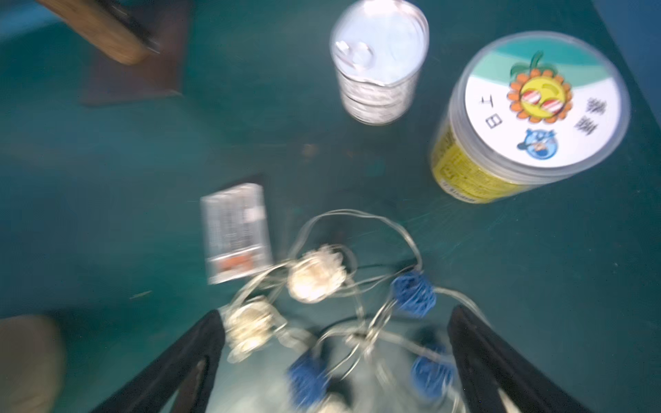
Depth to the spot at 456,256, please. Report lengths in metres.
0.199 m
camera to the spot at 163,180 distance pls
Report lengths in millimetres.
257 mm
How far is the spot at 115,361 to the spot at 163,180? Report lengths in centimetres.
16.9 cm
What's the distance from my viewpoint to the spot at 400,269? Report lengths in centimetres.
20.3 cm
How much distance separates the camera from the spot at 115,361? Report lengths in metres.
0.220 m
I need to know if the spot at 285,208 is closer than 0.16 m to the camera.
No
